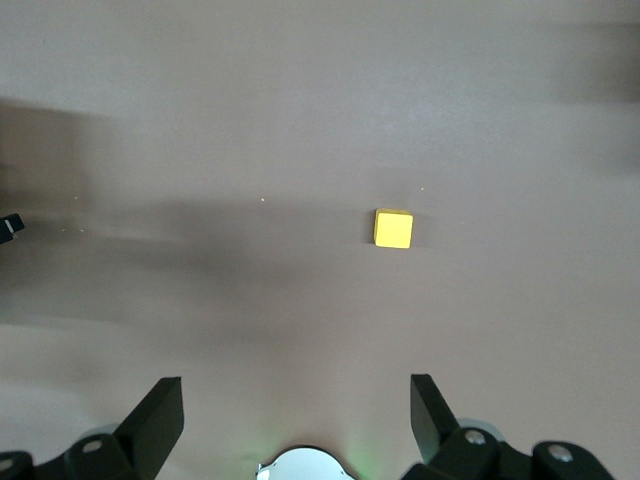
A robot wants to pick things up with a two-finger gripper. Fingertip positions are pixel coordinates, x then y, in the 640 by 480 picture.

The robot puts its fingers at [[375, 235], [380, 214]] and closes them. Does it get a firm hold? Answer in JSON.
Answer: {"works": false, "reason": "too_narrow"}

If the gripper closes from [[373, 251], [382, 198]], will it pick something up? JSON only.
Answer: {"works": true}

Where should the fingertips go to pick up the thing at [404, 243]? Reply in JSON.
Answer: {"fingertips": [[369, 224], [415, 228]]}

